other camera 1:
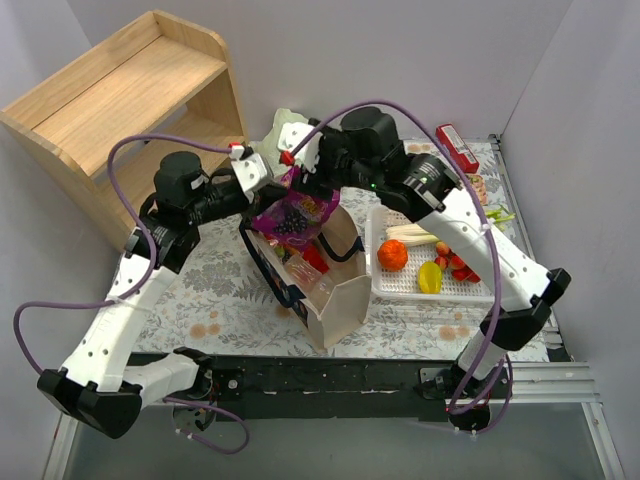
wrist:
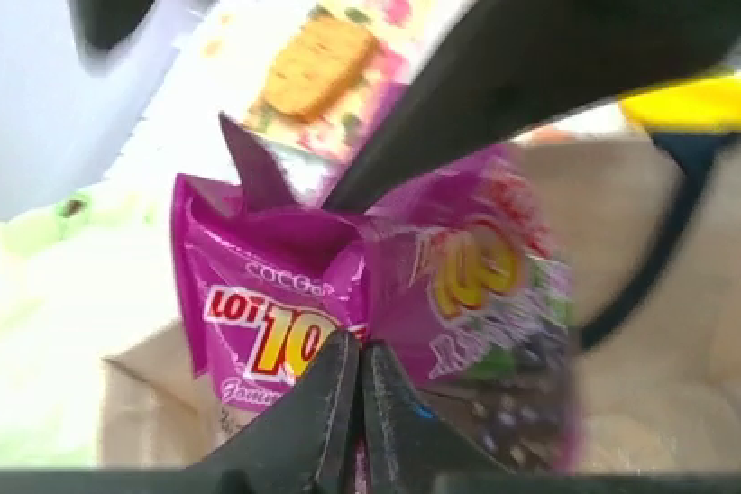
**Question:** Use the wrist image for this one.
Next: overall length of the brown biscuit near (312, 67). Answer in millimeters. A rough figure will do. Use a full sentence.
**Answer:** The estimate for the length of the brown biscuit near (312, 67) is 114 millimetres.

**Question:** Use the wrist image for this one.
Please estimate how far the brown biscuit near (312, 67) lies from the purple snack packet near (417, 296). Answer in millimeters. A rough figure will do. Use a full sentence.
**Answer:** Between the brown biscuit near (312, 67) and the purple snack packet near (417, 296), the distance is 532 millimetres.

